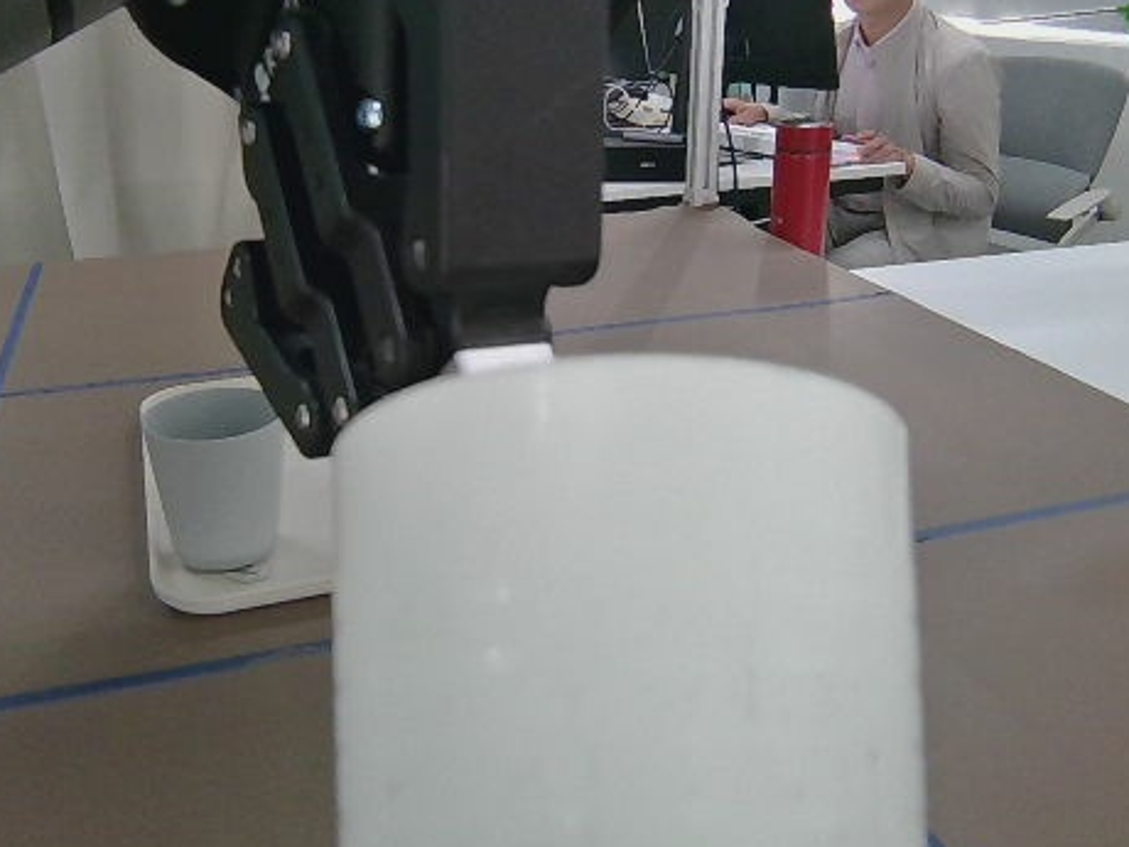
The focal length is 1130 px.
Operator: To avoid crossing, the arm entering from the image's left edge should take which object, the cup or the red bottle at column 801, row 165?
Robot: the cup
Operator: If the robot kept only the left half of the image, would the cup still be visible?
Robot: yes
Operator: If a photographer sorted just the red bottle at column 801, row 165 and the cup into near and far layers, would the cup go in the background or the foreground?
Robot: the foreground
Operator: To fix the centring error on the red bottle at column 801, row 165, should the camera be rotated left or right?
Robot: right
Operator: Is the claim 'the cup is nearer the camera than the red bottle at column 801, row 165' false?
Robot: no
